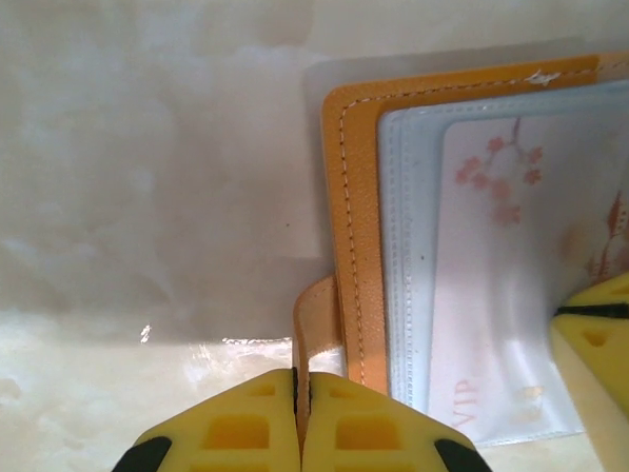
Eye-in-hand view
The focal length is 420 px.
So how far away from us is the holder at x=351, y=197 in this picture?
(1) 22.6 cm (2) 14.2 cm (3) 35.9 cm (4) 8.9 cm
(4)
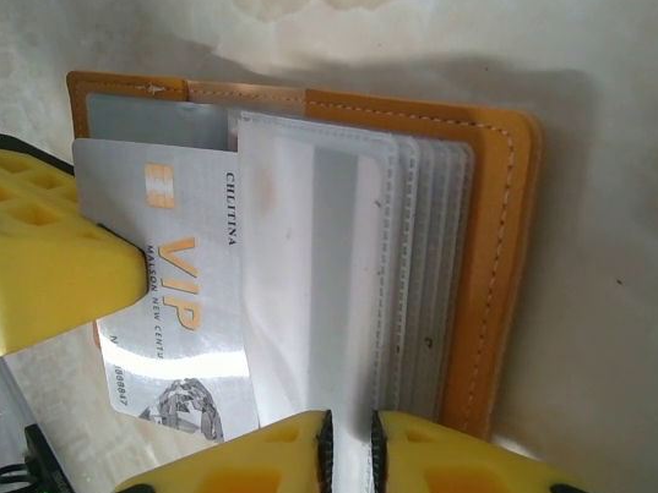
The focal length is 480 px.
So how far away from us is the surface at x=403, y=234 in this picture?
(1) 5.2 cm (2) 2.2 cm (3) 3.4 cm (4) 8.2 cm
(4)
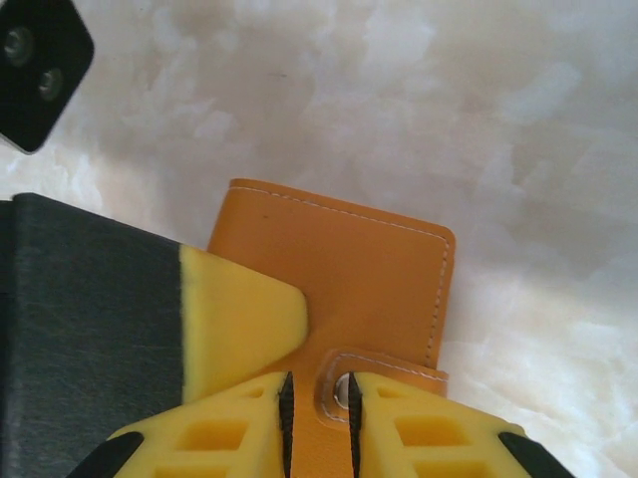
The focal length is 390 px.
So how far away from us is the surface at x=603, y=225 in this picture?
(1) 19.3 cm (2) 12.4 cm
(2)
